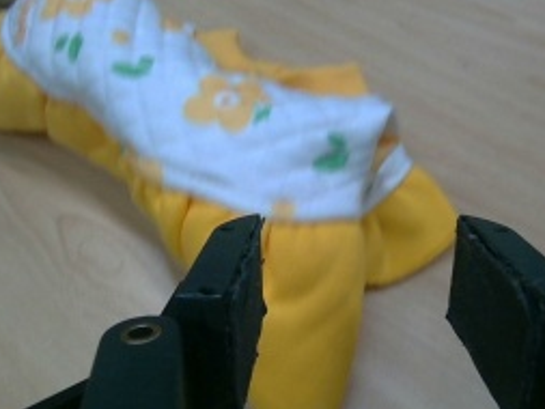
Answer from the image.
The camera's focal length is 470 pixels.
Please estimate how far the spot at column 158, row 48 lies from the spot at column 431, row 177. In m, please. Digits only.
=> 0.129
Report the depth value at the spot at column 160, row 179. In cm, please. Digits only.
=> 16.2
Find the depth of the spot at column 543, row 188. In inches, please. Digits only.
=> 7.9
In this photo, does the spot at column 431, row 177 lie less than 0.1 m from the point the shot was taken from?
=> no
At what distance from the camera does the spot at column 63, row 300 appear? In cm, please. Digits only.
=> 19.0
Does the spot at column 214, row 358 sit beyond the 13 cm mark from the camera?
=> no
